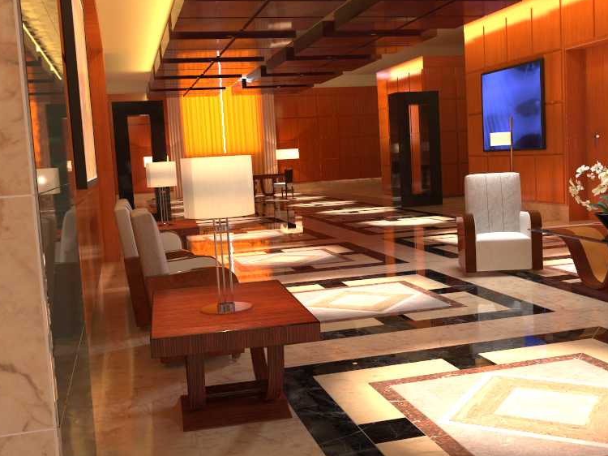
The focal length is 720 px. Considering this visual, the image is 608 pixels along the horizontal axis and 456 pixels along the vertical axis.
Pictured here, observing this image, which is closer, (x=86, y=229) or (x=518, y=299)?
(x=86, y=229)

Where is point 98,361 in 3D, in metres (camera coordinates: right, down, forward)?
(-1.33, 0.87, 4.68)

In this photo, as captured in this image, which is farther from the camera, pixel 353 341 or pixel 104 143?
pixel 104 143

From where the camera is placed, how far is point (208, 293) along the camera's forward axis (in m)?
3.93

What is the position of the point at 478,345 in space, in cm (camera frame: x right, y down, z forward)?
(111, 74, 453)

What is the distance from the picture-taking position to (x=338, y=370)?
418 cm

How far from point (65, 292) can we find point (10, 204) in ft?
1.91

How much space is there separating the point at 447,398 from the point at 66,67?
2.76 metres

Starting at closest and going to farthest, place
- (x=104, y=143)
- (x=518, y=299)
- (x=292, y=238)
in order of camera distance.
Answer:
(x=518, y=299), (x=104, y=143), (x=292, y=238)

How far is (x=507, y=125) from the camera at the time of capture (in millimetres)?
12542

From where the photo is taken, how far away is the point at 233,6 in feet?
31.6

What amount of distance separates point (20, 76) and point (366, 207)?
1480 centimetres

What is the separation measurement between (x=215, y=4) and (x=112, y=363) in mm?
6120

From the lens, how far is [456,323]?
5.13 metres

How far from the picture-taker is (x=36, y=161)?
1.81m

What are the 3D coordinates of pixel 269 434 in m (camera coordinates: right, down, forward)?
(-0.16, 0.94, 3.28)

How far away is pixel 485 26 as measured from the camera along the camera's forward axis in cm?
1311

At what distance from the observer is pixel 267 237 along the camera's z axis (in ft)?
37.3

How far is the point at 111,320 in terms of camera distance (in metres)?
5.89

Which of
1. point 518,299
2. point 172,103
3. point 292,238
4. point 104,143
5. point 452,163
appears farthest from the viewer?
point 172,103

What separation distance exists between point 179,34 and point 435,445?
1015 centimetres

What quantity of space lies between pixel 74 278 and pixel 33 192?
1017 millimetres

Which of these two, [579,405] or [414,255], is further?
[414,255]
